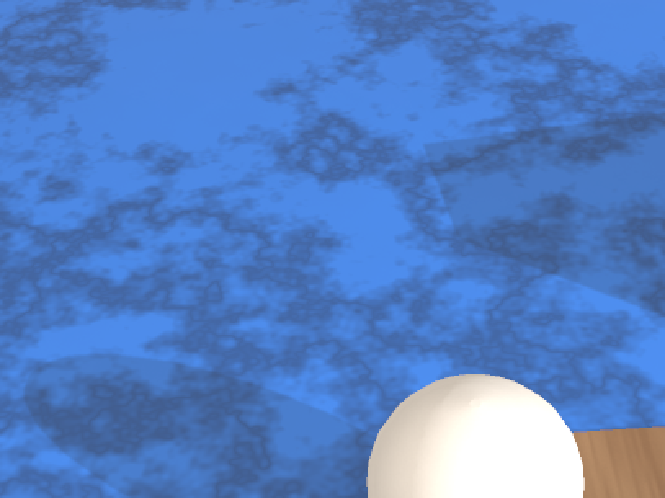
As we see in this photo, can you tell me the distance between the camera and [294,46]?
2.374 ft

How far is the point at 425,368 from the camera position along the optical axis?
532 mm

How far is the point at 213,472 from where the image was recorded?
1.630ft

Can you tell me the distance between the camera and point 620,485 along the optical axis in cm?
47.8

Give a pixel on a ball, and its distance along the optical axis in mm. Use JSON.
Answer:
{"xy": [476, 484], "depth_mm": 407}

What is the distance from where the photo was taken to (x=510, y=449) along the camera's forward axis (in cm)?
41.1
